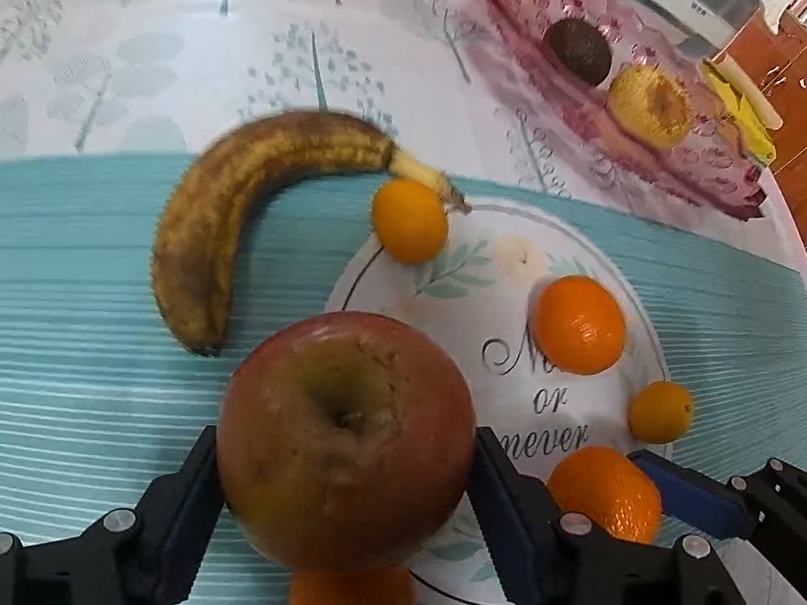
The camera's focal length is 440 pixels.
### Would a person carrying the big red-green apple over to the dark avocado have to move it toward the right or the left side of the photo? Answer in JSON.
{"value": "right"}

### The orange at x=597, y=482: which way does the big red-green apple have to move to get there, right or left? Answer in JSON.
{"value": "right"}

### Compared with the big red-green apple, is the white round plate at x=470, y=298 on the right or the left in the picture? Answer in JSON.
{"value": "right"}

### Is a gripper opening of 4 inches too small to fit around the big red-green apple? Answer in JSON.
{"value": false}

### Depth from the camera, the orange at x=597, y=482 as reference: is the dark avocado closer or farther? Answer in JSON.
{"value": "farther"}

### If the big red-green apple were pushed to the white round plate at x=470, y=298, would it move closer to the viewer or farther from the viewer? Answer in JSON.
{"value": "farther"}

